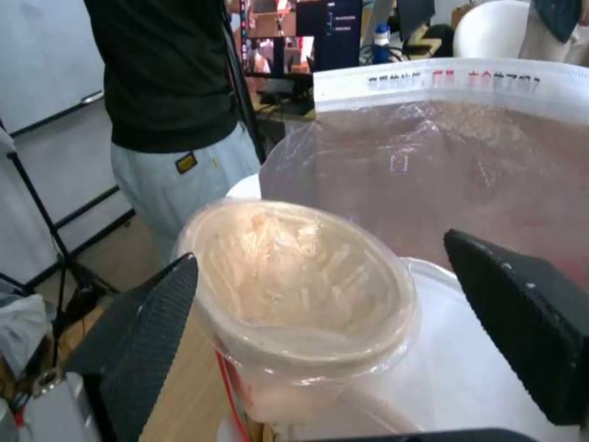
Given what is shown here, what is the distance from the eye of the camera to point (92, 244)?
86.81 inches

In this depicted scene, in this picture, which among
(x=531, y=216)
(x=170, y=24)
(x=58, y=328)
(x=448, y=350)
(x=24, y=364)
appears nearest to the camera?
(x=448, y=350)

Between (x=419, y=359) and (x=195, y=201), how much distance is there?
685 millimetres

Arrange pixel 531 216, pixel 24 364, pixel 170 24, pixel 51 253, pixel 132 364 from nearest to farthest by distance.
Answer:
1. pixel 132 364
2. pixel 531 216
3. pixel 170 24
4. pixel 24 364
5. pixel 51 253

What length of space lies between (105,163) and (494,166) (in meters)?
2.433

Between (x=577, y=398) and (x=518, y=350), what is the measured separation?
1.5 cm

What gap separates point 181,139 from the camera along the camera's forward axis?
719 millimetres

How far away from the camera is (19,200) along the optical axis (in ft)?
6.130

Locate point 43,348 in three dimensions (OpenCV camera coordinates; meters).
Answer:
(-1.210, 0.450, 1.435)

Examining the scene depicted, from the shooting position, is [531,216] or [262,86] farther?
[262,86]

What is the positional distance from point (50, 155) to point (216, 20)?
182.7 cm

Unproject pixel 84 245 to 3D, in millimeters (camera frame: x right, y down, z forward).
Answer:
(-1510, 115, 2148)

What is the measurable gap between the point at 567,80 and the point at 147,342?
12.75 inches

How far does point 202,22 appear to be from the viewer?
686 millimetres

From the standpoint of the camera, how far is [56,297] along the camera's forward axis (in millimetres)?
1802

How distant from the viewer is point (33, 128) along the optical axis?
176.5 centimetres

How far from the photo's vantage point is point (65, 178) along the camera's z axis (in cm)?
200.8

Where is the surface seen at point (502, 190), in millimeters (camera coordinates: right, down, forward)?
(221, -27, 309)

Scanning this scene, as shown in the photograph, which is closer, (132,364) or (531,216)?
(132,364)

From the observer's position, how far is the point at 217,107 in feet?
2.469

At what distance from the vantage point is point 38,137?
1.850 m

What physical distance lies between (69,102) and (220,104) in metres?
1.613

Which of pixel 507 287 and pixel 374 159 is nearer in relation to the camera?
pixel 507 287
